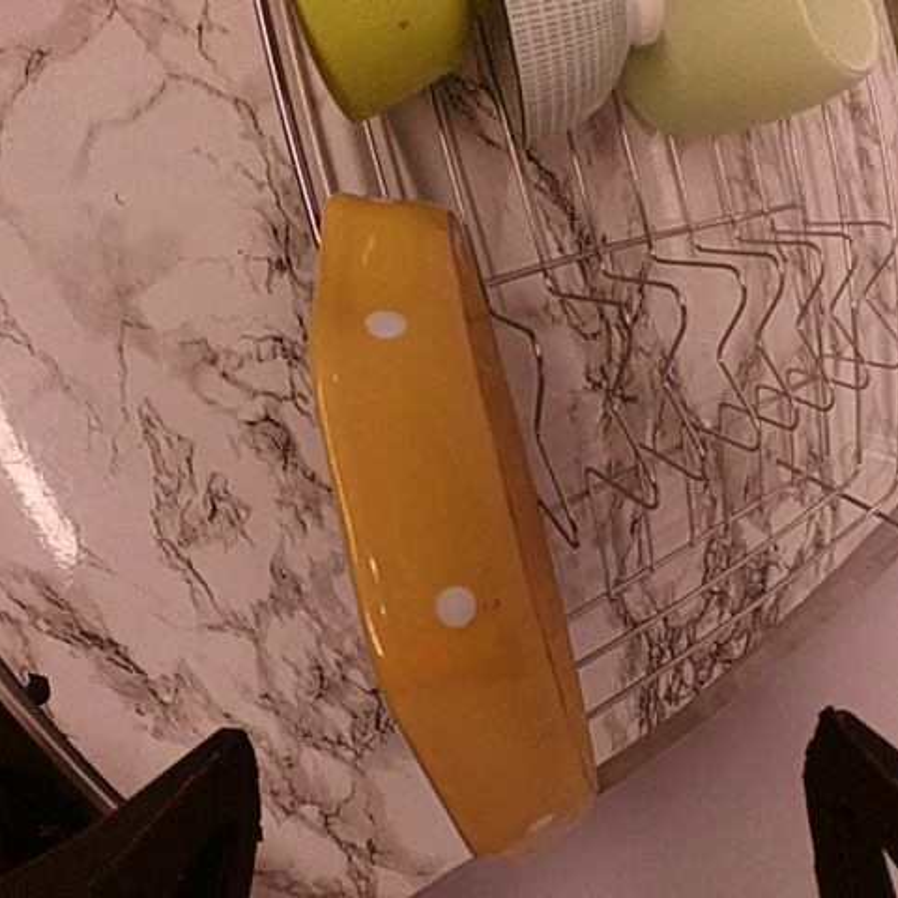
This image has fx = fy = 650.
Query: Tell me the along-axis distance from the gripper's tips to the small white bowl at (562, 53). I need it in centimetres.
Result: 14.1 centimetres forward.
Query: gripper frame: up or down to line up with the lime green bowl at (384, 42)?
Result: Up.
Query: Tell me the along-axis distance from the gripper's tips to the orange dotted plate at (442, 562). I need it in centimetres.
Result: 1.7 centimetres forward.
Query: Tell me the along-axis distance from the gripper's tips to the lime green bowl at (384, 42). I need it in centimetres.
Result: 12.1 centimetres forward.
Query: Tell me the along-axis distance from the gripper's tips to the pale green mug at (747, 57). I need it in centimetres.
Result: 18.9 centimetres forward.
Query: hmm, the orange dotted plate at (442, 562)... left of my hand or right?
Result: Left!
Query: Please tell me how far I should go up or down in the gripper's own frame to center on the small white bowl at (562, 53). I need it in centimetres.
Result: 11.7 centimetres up.
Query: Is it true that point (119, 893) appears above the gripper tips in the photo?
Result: No.
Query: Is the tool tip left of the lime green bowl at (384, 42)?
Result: no
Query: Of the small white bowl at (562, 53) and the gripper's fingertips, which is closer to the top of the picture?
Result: The small white bowl at (562, 53).
